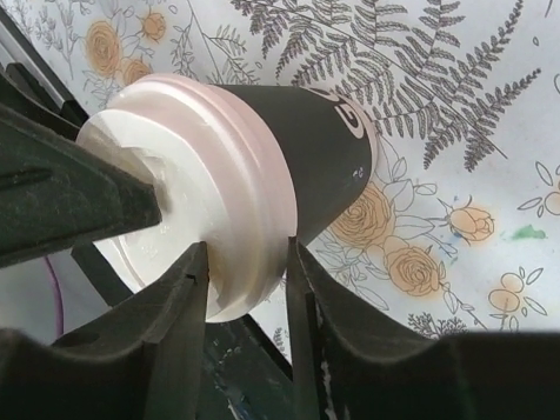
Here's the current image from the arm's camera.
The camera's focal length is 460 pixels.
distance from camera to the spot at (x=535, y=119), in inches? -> I'd estimate 7.6 in.
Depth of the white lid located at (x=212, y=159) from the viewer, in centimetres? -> 13.8 cm from the camera.
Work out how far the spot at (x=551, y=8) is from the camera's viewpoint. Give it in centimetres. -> 17.8 cm from the camera.
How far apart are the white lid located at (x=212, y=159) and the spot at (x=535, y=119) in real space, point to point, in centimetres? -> About 13.7 cm.
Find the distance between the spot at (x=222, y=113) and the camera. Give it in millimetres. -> Roughly 144 mm.
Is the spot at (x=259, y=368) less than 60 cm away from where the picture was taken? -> Yes
